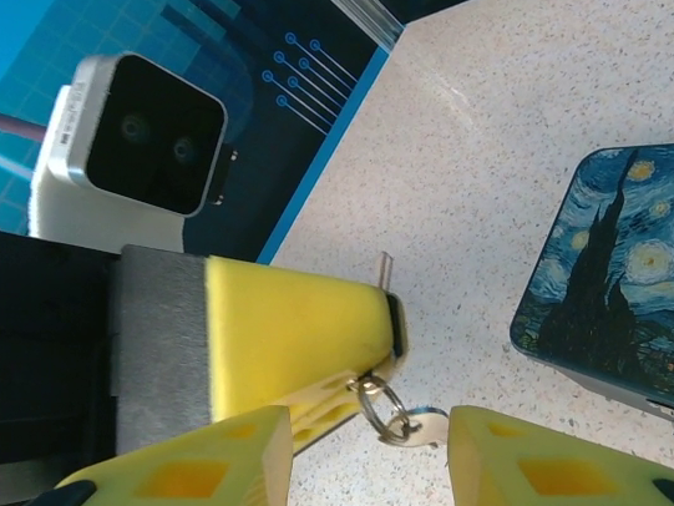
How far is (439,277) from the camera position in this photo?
0.44 meters

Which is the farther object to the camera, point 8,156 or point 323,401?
point 8,156

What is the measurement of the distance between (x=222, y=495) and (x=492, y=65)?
1.862 ft

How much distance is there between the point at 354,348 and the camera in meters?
0.10

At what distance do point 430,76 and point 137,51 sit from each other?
1.336ft

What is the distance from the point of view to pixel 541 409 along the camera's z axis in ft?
1.01

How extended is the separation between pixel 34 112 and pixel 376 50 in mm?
535

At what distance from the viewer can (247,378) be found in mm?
95

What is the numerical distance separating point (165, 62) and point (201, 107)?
620mm

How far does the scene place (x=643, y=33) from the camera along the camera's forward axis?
15.31 inches

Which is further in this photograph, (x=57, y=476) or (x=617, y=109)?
(x=617, y=109)

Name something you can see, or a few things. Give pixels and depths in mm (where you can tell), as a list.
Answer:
- key (385, 271)
- starry-night box (647, 274): 220 mm

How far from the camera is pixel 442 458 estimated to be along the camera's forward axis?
34.9 centimetres

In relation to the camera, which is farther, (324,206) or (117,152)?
(324,206)

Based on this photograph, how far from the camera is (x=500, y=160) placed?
0.45 meters

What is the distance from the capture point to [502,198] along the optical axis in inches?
16.81

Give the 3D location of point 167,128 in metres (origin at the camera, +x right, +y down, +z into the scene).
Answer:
(-0.053, -0.039, 0.156)

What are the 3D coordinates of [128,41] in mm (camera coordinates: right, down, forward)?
(-287, -292, 680)
